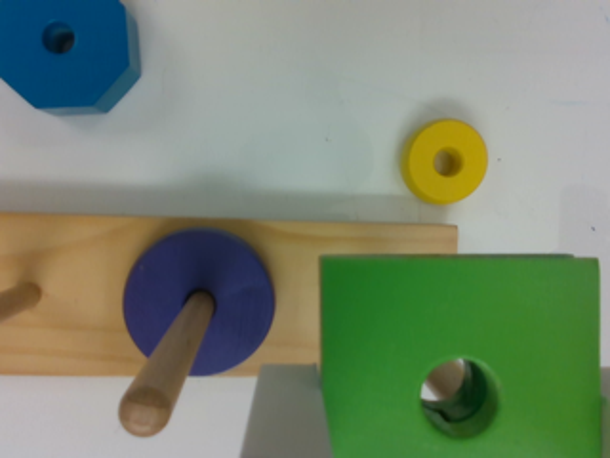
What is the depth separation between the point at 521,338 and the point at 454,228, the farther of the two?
around 20.5 centimetres

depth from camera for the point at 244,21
around 32.8 centimetres

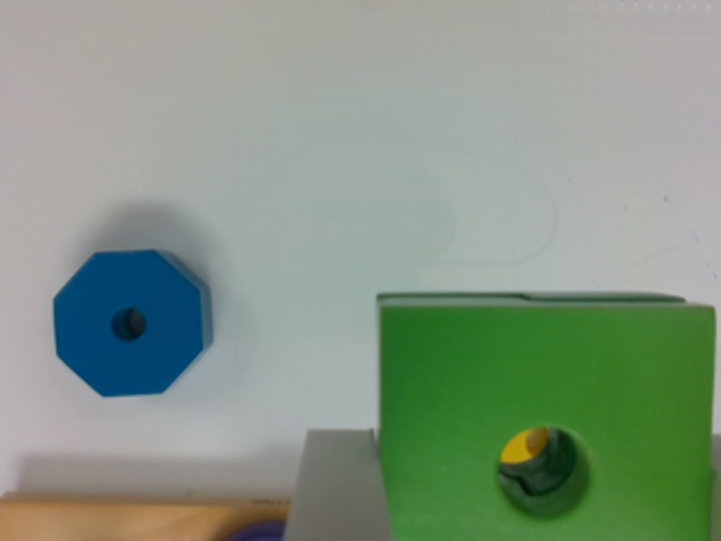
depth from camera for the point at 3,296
around 35.9 centimetres

